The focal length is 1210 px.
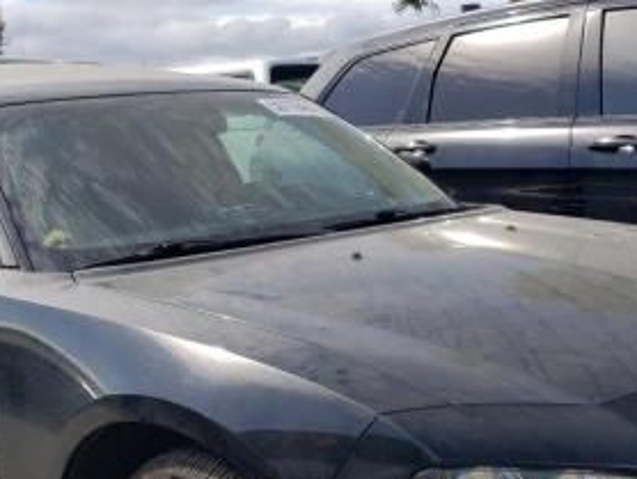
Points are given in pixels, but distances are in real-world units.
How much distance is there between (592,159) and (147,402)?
9.73ft

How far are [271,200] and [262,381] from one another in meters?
1.17

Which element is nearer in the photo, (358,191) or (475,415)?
(475,415)

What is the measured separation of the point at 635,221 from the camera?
15.6 feet

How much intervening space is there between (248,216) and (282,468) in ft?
3.94

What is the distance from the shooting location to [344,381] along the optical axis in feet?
7.01

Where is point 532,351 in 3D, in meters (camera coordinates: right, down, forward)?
(0.40, 0.21, 2.27)

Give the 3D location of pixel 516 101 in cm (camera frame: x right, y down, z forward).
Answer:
(85, -58, 528)

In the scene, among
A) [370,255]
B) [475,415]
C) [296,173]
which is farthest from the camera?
[296,173]

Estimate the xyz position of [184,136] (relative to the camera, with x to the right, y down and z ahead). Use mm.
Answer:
(-375, -285, 3403)

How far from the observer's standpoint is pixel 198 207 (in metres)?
3.16

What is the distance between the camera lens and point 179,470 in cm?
231

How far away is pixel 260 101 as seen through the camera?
3.82 meters

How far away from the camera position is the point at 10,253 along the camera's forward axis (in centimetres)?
292

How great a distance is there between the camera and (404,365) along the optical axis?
2.19 m

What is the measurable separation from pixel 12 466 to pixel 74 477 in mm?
228

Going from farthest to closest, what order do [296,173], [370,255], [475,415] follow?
[296,173] → [370,255] → [475,415]

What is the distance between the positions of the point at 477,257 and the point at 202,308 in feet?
2.52

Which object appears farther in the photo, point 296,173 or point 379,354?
point 296,173

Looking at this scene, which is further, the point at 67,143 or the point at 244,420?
the point at 67,143

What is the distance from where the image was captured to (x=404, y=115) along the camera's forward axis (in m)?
5.73

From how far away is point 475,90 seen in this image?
5.46 metres

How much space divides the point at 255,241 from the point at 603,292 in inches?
34.8
